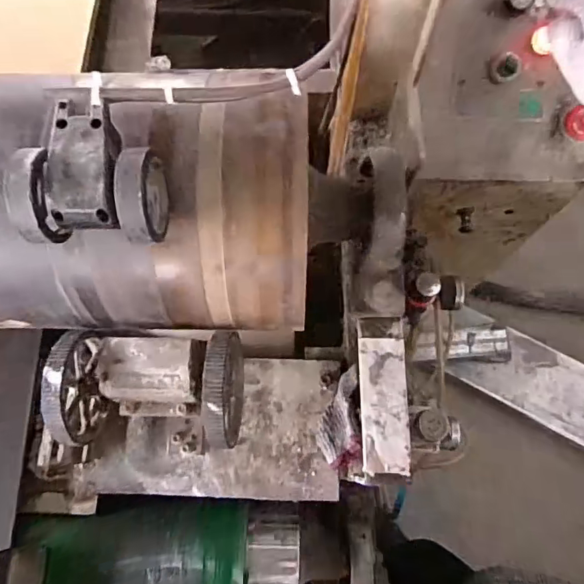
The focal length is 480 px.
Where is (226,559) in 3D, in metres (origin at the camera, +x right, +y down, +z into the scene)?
(-0.070, 0.285, 0.498)

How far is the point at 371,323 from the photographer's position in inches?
19.27

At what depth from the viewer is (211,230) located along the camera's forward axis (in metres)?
0.362

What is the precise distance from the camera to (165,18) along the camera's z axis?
4.914 feet

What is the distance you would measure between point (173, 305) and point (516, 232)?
55.0cm

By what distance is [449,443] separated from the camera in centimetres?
56.5

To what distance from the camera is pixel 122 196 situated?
0.296 meters

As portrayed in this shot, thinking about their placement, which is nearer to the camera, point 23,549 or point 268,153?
point 268,153

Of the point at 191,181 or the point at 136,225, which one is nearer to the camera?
the point at 136,225

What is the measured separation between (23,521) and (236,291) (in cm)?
37.0

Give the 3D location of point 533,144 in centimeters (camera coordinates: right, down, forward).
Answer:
(28.6, -17.4, 57.6)

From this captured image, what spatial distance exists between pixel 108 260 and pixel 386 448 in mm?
301

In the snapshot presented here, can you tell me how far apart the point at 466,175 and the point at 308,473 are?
41.0cm

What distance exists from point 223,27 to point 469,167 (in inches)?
51.92

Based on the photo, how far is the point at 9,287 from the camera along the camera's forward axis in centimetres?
39.3

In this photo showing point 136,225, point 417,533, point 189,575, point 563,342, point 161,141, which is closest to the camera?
point 136,225

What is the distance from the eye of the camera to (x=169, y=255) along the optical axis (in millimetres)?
368

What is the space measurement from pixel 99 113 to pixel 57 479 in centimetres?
41.4

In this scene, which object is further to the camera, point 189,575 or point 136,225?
point 189,575

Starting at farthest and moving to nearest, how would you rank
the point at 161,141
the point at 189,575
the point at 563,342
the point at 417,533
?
the point at 563,342
the point at 417,533
the point at 189,575
the point at 161,141

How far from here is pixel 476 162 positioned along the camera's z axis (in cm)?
59.5

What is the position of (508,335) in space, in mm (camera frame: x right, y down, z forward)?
(571, 116, 1266)

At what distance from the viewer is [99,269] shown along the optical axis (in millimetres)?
375
